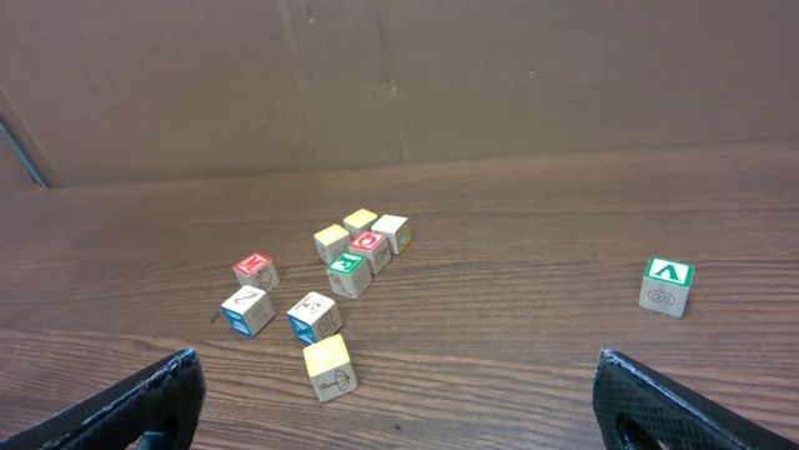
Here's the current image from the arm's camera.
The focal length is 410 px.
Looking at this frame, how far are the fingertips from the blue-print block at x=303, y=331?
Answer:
26.0 cm.
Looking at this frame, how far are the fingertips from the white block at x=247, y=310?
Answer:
29.1 cm.
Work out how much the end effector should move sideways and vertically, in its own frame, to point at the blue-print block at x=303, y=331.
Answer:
7.8 cm to the left and 15.1 cm down.
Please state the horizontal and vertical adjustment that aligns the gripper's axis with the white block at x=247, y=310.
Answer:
13.1 cm to the left and 14.5 cm down.
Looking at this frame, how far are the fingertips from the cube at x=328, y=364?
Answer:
20.6 cm.
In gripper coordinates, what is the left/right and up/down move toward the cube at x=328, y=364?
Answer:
4.8 cm to the left and 13.8 cm down.
